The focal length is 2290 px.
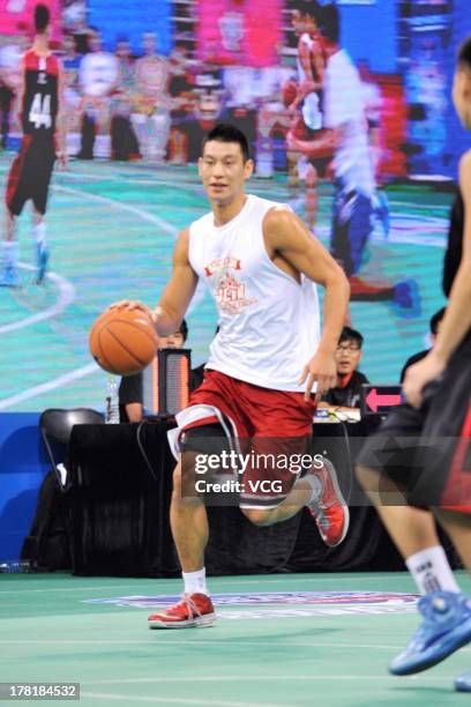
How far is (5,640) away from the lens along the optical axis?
9096 millimetres

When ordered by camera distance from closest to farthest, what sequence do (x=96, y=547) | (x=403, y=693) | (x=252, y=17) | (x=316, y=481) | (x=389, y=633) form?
(x=403, y=693), (x=389, y=633), (x=316, y=481), (x=96, y=547), (x=252, y=17)

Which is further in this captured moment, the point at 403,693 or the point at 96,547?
the point at 96,547

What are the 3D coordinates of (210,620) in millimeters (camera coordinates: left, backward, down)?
(107, -9828, 1148)

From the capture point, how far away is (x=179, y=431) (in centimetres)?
976

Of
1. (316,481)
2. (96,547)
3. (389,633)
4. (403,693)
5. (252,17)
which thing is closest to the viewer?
(403,693)

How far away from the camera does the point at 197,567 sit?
9.87 m

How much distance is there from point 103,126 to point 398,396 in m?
3.84

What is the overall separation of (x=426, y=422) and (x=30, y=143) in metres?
11.9

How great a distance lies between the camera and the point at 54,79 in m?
17.7

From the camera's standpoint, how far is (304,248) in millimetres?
9828

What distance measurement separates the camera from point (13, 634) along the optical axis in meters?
9.50

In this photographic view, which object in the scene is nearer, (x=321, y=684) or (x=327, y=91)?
(x=321, y=684)

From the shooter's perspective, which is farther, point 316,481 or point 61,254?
point 61,254

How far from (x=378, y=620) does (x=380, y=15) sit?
9796mm

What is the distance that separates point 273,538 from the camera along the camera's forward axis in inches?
607

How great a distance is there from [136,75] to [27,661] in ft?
35.2

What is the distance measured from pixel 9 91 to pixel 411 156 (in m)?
3.63

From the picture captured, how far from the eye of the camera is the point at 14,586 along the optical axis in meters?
14.6

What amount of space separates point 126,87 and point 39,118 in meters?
0.80

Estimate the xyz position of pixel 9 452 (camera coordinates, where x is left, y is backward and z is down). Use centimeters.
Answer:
(172, -1742, 75)

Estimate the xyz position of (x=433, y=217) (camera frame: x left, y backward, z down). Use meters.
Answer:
(-1.65, -19.06, -1.13)

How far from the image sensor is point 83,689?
21.7ft
